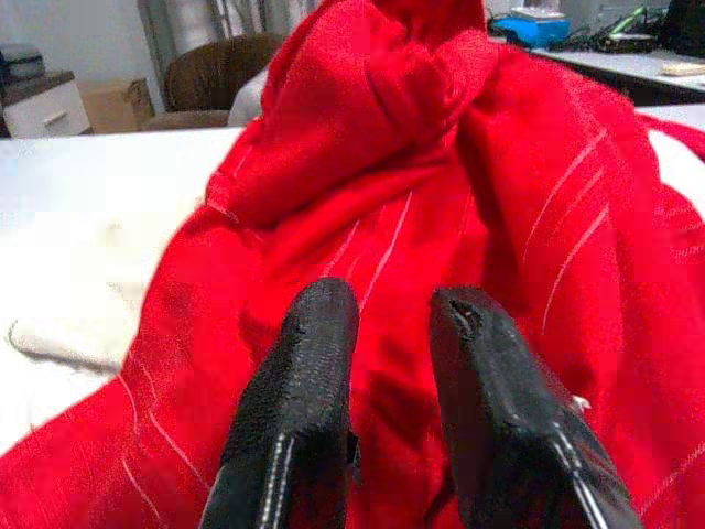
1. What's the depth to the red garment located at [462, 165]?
15.5 centimetres from the camera.
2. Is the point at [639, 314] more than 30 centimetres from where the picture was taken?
no
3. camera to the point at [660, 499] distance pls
It's roughly 10.2 centimetres from the lens.
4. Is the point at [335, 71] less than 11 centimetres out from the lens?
no
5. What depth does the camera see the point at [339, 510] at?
Approximately 6.7 centimetres.
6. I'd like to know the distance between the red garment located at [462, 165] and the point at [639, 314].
Roughly 7.1 centimetres in a straight line.
